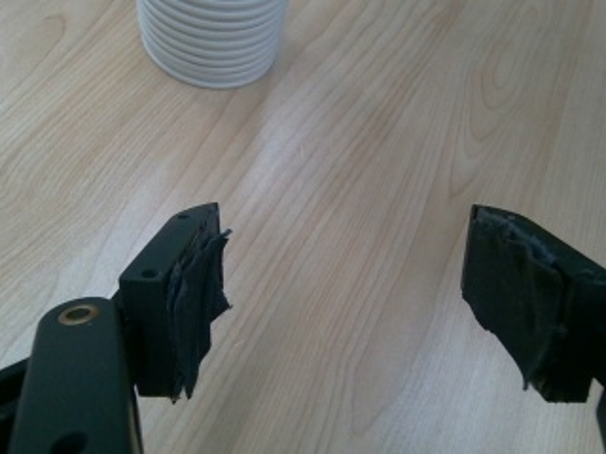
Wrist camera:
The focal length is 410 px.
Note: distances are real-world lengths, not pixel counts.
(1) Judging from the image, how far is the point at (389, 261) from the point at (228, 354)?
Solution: roughly 8 centimetres
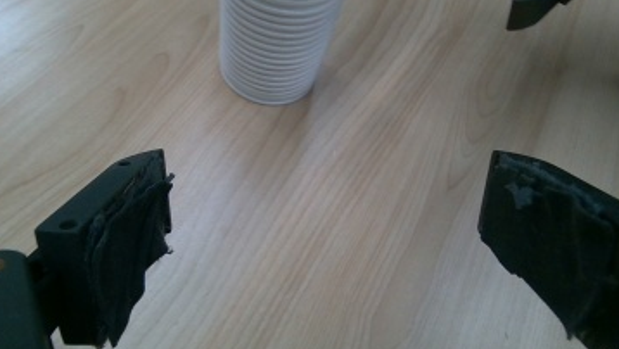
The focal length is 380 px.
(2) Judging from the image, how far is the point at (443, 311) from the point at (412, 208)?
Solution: roughly 6 centimetres
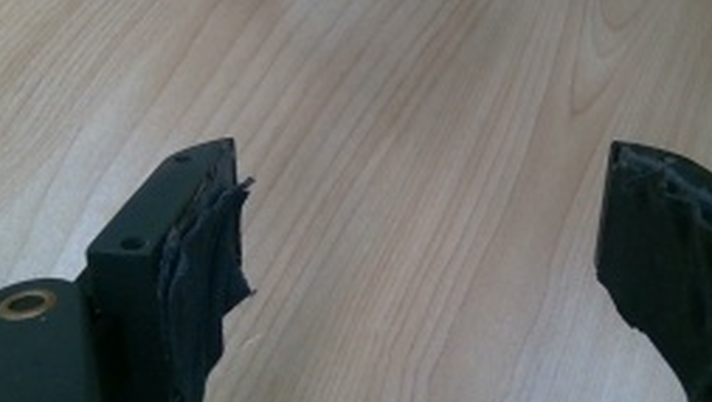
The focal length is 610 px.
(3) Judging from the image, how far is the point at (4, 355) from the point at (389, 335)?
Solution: roughly 12 centimetres
